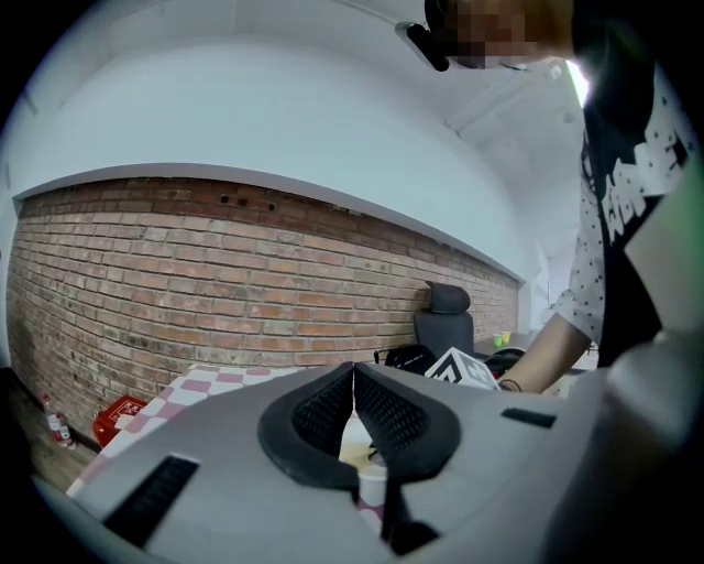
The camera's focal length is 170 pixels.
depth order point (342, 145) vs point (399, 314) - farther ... Point (399, 314).
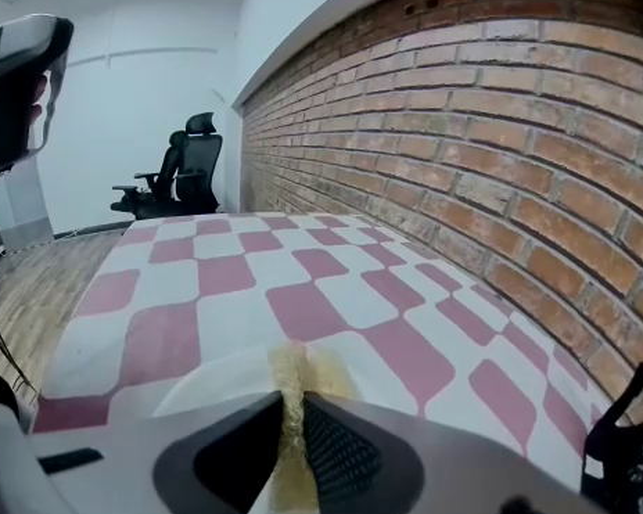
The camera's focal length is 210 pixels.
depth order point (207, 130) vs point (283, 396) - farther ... Point (207, 130).
